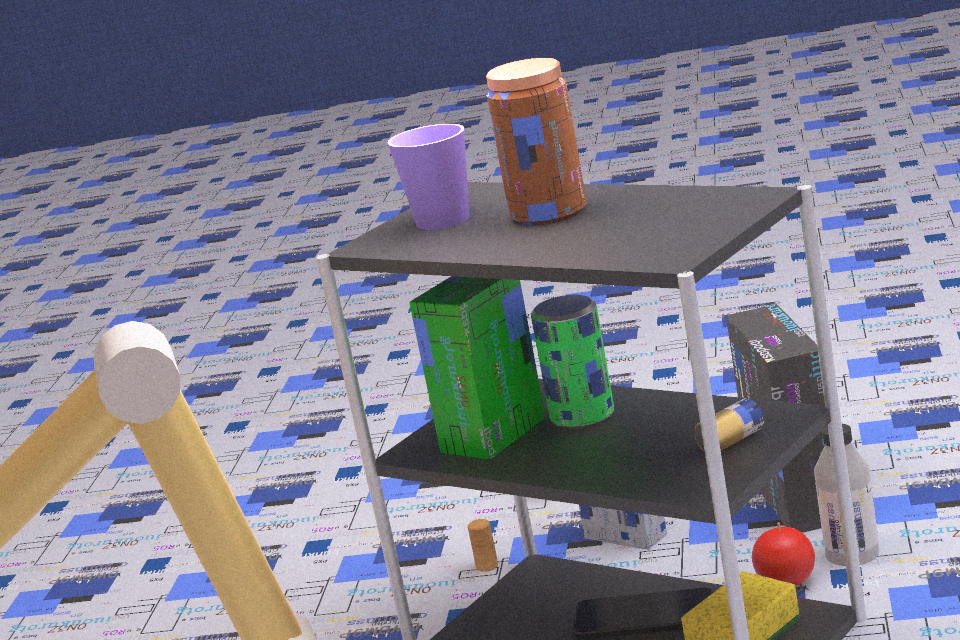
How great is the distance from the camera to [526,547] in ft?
6.780

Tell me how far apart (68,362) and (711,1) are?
1.995 metres

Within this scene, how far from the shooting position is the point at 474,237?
1729mm

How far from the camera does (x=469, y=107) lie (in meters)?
4.282

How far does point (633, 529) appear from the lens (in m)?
2.061

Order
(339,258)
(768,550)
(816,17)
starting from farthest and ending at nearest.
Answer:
1. (816,17)
2. (768,550)
3. (339,258)

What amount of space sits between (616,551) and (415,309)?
1.511ft

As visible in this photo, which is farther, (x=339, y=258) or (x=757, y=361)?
(x=757, y=361)

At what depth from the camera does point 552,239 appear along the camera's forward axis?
1679mm

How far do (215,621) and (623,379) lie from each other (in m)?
0.728

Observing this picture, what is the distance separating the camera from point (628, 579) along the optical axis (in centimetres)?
197.6

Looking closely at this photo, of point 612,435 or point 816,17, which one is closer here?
point 612,435

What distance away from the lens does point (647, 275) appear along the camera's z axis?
1.545 m

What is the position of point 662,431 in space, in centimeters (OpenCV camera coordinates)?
(17.8, 10.9, 177.8)

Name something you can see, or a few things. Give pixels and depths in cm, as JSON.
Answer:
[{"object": "battery", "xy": [734, 423], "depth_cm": 170.4}, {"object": "box", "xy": [477, 364], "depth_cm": 176.3}]

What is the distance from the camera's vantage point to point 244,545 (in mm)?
1696

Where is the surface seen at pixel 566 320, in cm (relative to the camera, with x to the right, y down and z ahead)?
(8.4, 0.0, 177.7)

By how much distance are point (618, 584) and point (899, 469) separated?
15.51 inches
